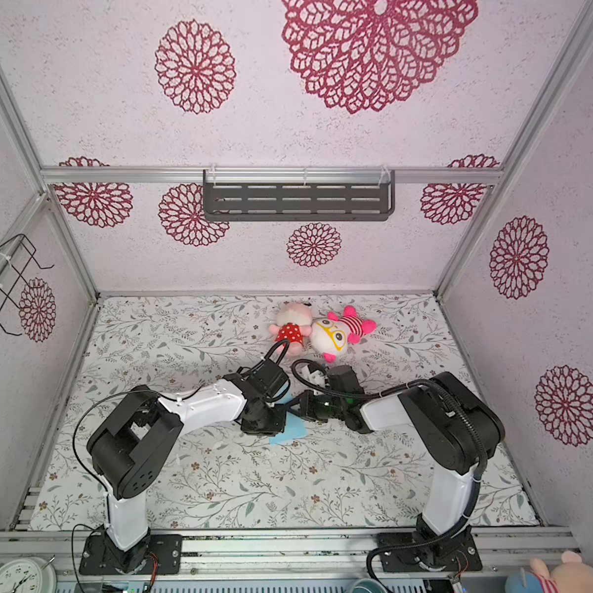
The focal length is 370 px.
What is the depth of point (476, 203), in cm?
104.0
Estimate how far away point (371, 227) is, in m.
1.102
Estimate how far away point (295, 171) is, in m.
0.934
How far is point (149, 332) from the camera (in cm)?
113.9
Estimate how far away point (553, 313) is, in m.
0.830
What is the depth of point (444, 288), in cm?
125.0
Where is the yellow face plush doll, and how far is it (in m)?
(331, 335), 1.023 m
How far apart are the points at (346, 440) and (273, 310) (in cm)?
47.3
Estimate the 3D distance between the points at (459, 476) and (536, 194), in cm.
73.2
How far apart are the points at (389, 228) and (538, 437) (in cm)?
66.1
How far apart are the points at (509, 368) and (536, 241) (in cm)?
32.9
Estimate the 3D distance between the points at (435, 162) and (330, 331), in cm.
51.1
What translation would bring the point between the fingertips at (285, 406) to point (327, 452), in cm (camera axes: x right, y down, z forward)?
9.7, 9.7, -7.4
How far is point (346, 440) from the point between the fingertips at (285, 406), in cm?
17.4
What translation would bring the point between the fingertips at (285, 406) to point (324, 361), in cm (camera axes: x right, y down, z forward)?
11.7, -11.2, 6.5
